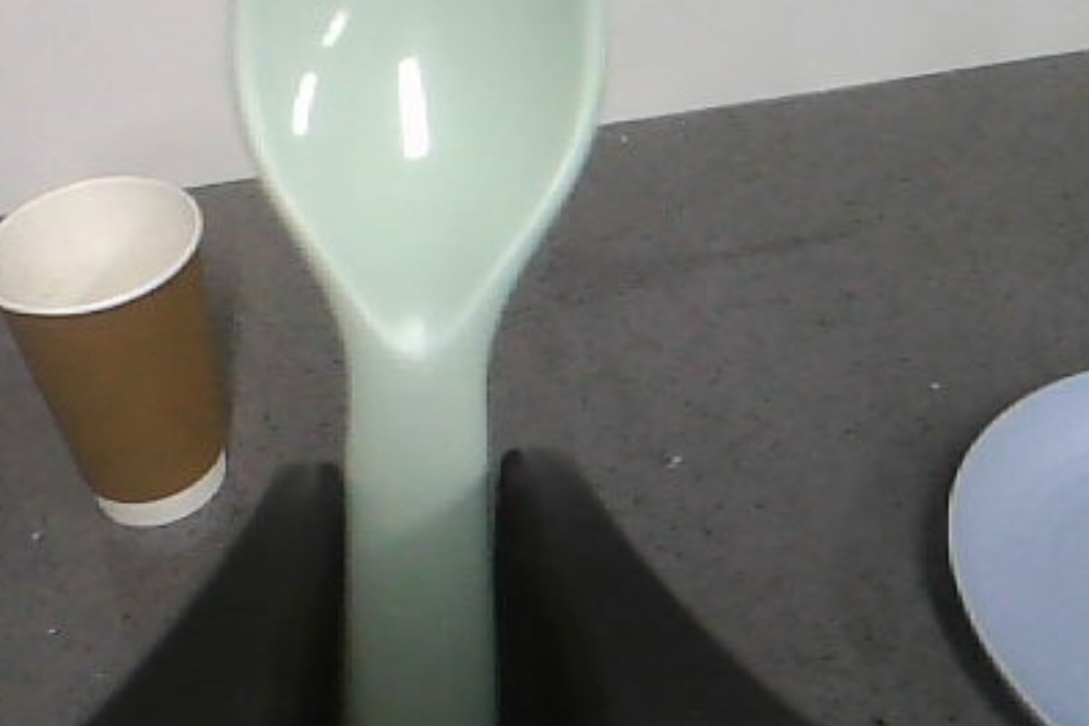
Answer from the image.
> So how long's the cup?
5.7 inches.
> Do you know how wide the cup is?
3.1 inches.
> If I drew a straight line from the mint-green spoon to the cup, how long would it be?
15.9 inches.
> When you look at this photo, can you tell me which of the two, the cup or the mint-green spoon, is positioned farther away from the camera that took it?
The cup.
